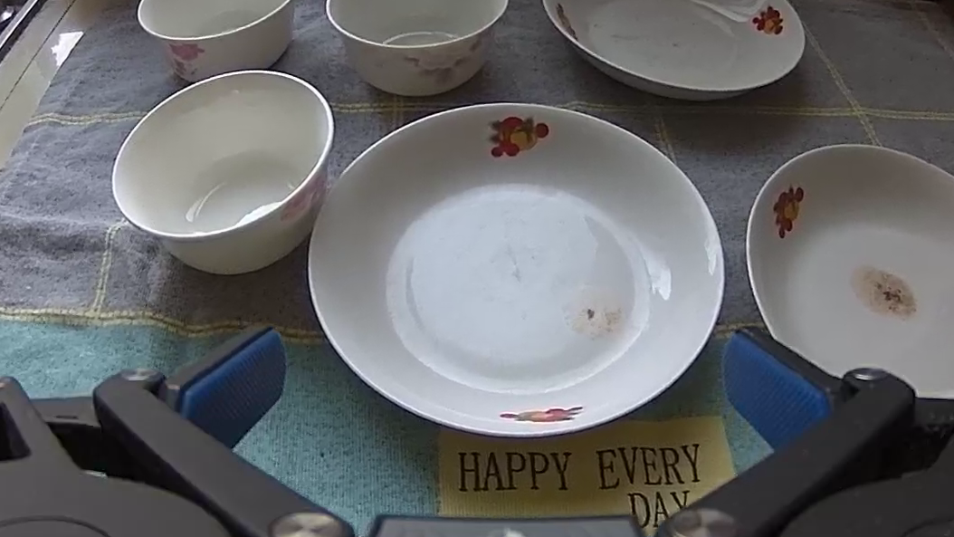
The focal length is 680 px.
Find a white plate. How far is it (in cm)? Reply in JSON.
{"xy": [515, 268], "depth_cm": 31.7}
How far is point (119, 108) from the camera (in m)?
0.39
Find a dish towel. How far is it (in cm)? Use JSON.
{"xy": [58, 297], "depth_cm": 29.4}
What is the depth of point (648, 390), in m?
0.24
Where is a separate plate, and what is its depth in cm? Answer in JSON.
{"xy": [676, 23], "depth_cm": 47.0}
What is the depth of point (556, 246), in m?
0.33
